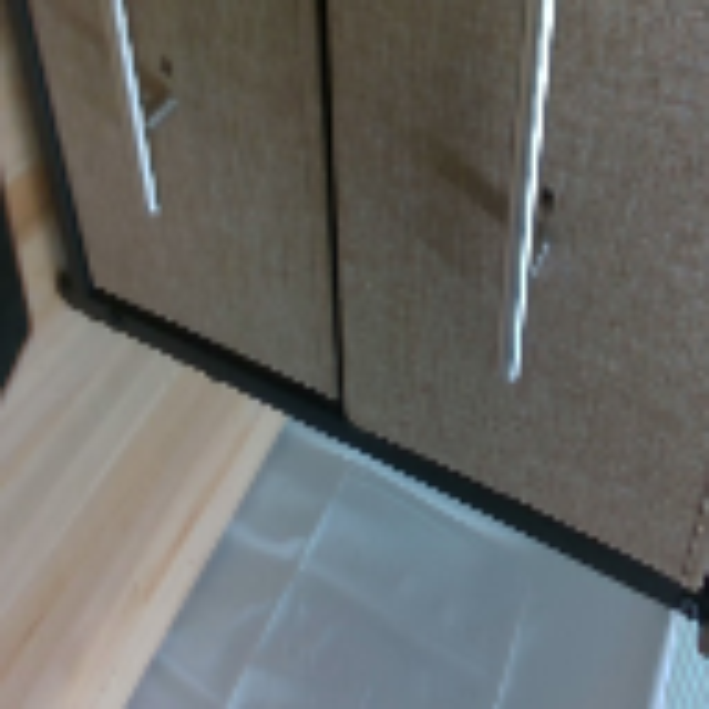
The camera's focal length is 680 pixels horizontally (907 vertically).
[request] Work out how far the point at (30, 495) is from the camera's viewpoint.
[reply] Depth: 52 cm.
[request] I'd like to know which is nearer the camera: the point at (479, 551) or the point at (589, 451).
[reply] Pretty sure it's the point at (589, 451).
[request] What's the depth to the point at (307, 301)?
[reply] Depth: 40 cm.
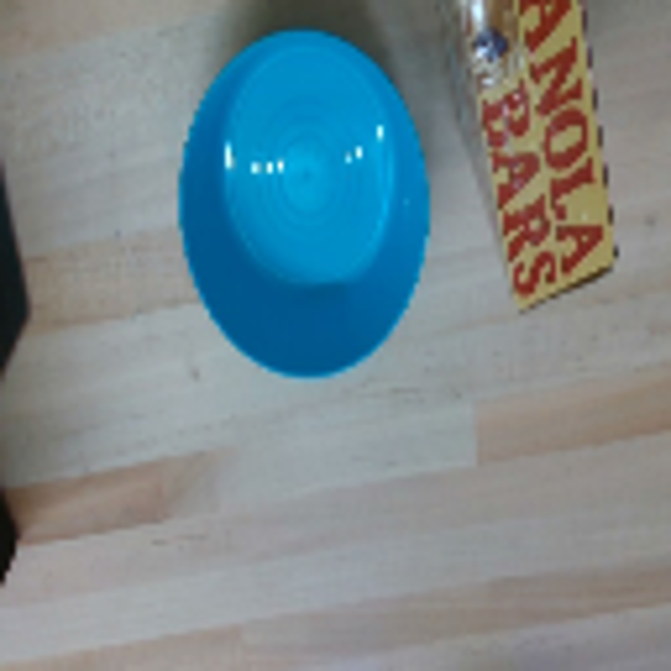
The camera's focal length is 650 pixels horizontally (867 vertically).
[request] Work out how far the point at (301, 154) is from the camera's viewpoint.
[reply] Depth: 33 cm.
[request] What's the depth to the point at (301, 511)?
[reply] Depth: 42 cm.
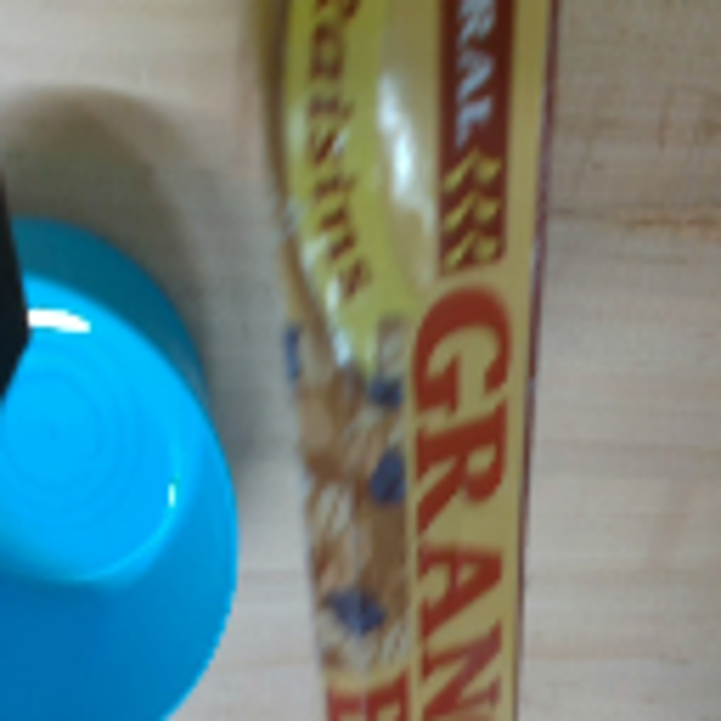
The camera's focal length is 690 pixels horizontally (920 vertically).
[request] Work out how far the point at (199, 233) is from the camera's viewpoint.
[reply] Depth: 20 cm.
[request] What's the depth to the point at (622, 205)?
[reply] Depth: 22 cm.
